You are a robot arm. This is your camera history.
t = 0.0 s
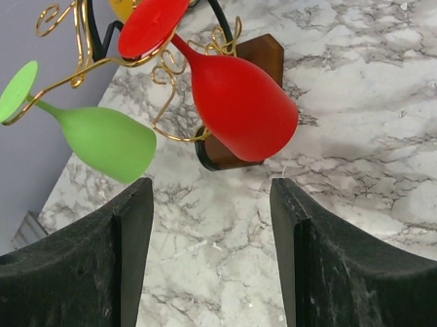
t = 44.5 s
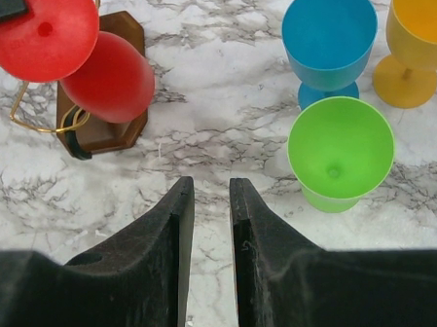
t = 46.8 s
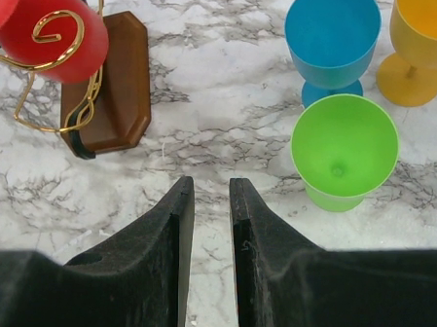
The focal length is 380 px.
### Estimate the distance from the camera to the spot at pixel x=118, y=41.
The depth of the spot at pixel x=118, y=41 is 55.3 cm.

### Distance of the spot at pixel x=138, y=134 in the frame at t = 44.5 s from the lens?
From where the picture was taken, the spot at pixel x=138, y=134 in the frame at t = 44.5 s is about 52.6 cm away.

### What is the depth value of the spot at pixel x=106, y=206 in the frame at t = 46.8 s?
Looking through the camera, the spot at pixel x=106, y=206 in the frame at t = 46.8 s is about 52.1 cm away.

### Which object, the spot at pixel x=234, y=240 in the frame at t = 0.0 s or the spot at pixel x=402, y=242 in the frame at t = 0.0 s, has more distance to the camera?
Of the spot at pixel x=234, y=240 in the frame at t = 0.0 s and the spot at pixel x=402, y=242 in the frame at t = 0.0 s, the one with the larger depth is the spot at pixel x=234, y=240 in the frame at t = 0.0 s.

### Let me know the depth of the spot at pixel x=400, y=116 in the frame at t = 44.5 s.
The spot at pixel x=400, y=116 in the frame at t = 44.5 s is at a depth of 45.0 cm.

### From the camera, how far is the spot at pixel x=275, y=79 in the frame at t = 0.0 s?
The camera's distance to the spot at pixel x=275, y=79 in the frame at t = 0.0 s comes out to 53.9 cm.

